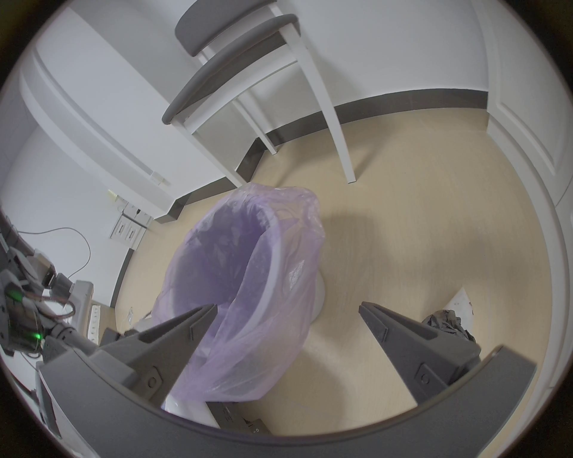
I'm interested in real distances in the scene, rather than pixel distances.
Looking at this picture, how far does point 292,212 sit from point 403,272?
274 mm

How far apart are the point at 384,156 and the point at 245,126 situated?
69.9cm

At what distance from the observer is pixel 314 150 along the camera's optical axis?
0.615 metres

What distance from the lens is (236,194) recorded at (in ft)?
0.724

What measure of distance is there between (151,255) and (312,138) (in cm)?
159.7

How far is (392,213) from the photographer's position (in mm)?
332

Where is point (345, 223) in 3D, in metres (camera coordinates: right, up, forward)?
(0.154, 0.015, 0.387)

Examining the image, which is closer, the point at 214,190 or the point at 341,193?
the point at 341,193

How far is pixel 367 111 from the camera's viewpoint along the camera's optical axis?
0.532m

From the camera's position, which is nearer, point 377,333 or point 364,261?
point 377,333

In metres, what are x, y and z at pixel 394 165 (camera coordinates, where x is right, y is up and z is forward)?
(0.325, 0.192, 0.388)

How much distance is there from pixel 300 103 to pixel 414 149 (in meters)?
0.511

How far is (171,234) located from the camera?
102.3cm

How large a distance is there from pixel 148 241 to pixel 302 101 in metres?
2.001

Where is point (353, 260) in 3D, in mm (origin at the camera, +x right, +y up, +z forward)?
(154, -70, 333)

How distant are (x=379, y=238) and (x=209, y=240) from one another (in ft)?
1.166

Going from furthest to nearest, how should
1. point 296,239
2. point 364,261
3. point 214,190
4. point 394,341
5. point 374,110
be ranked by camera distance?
point 214,190 > point 374,110 > point 364,261 > point 296,239 > point 394,341

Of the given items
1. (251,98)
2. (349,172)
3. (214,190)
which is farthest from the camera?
(214,190)

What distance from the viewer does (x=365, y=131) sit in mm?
522

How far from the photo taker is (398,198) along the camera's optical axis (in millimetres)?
341

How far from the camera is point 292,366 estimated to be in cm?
27.2

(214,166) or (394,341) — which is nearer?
(394,341)

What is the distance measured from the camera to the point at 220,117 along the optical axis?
0.592 m
